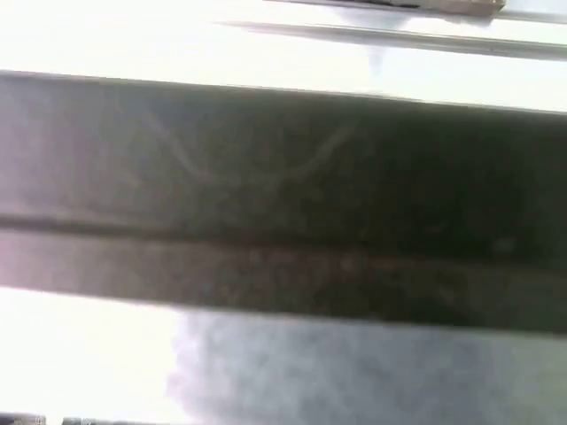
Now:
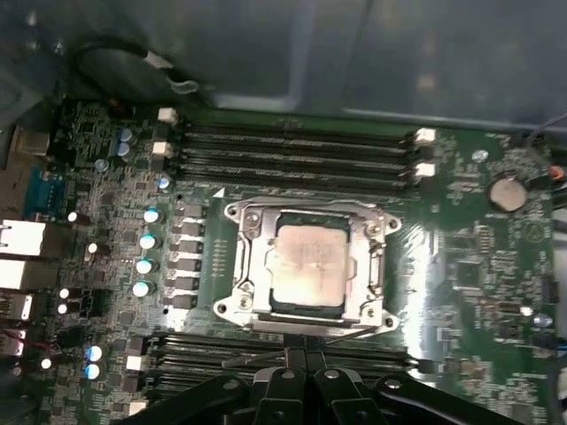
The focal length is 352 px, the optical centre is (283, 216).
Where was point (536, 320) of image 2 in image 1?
out of view
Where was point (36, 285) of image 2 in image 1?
out of view
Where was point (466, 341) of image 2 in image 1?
out of view
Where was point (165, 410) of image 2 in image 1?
on the gripper
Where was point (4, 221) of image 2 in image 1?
out of view
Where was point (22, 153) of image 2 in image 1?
out of view
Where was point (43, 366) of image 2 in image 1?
out of view
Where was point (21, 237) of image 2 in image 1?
out of view
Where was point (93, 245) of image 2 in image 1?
out of view
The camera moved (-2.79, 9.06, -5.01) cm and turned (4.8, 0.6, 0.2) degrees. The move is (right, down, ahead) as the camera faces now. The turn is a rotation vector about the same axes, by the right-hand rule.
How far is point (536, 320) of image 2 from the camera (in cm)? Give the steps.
In image 1: out of view, so can't triangulate
Depth ≈ 20.0 cm
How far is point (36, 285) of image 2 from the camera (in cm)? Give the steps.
In image 1: out of view, so can't triangulate
Depth ≈ 18.6 cm
